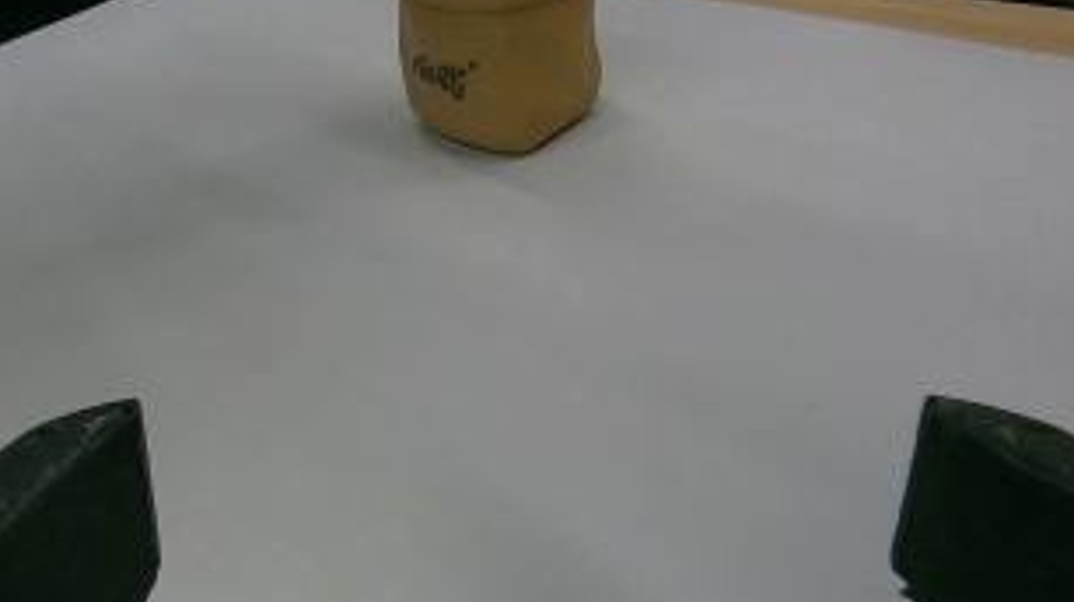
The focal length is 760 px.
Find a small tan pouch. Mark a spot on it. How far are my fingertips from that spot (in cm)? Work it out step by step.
Where the fingertips would meet: pixel (513, 418), depth ≈ 11.2 cm
Small tan pouch: pixel (498, 61), depth ≈ 28.3 cm
Forward = object depth - fingertip depth = 28.3 - 11.2 = 17.1 cm
Right of the fingertips ≈ 0.8 cm
Down from the fingertips ≈ -12.3 cm
Total distance = √(forward² + right² + down²) = √(17.1² + 0.8² + (-12.3)²) = 21.1 cm
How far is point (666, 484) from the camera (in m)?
0.186
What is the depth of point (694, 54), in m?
0.353
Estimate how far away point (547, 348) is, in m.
0.228
